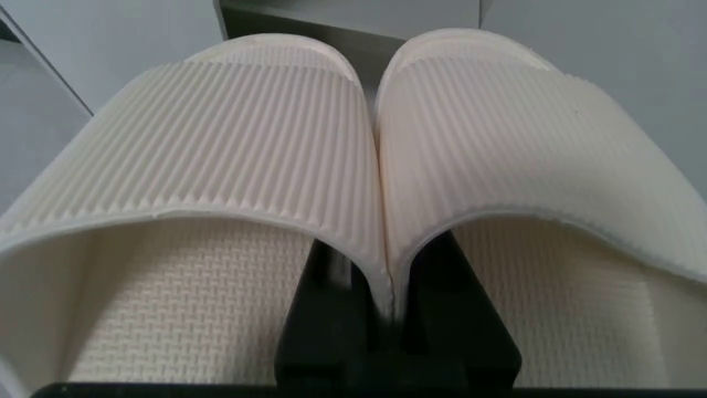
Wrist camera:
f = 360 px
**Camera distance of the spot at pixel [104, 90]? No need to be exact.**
465 mm.

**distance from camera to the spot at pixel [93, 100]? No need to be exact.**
489 mm.

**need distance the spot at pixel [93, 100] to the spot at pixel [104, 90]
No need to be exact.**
40 mm.

